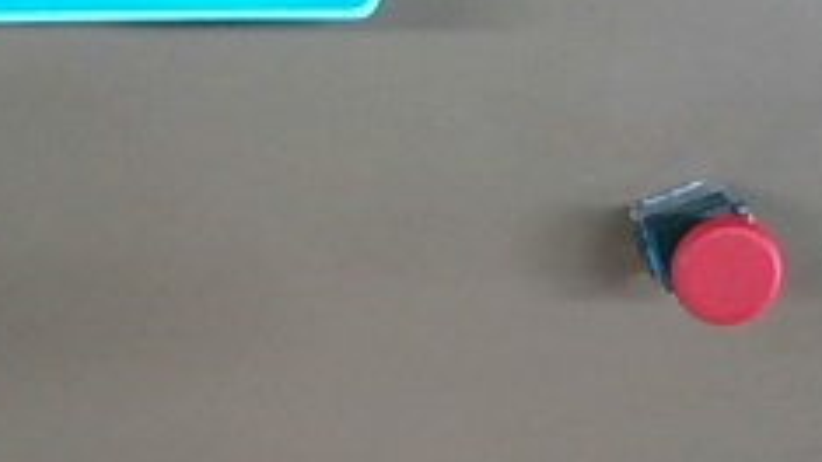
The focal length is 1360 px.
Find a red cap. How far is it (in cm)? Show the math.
Pixel: (729, 267)
Opposite edges: (688, 231), (764, 308)
Apparent span = √((764 - 688)² + (308 - 231)²) = 108 px
Physical span ≈ 3.8 cm
Depth = focal length × physical span / apparent span = 1360 × 3.8 / 108 = 47.9 cm
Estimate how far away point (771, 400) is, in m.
0.554
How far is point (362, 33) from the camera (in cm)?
52.4
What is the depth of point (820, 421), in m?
0.557
